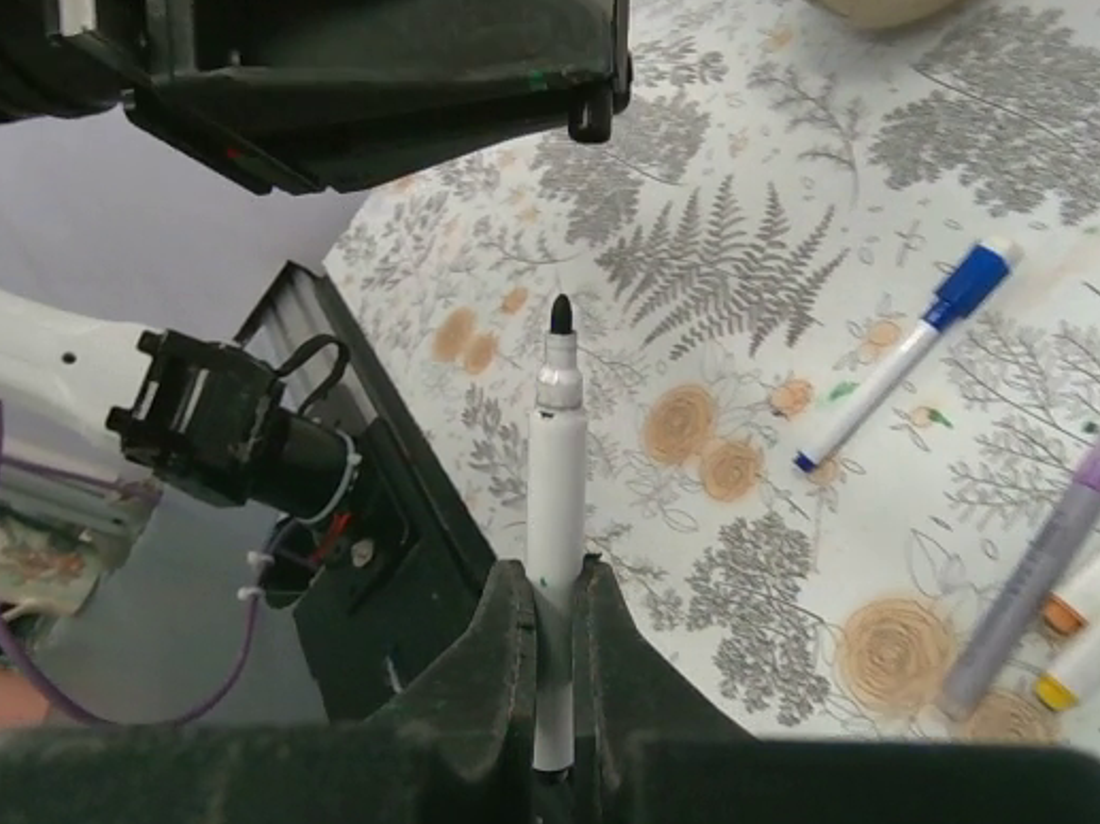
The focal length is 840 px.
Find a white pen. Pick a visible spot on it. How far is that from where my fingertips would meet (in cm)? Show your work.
Where the fingertips would meet: at (561, 581), depth ≈ 14.9 cm
White pen: at (996, 256), depth ≈ 29.8 cm
Ahead = object depth - fingertip depth = 29.8 - 14.9 = 14.9 cm
Right of the fingertips ≈ 15.5 cm
Down from the fingertips ≈ -9.7 cm
Straight-line distance = sqrt(ahead^2 + right^2 + down^2) = sqrt(14.9^2 + 15.5^2 + (-9.7)^2) = 23.6 cm
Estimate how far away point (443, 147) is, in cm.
18.6
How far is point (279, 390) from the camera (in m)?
0.504
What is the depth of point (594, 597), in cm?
12.2
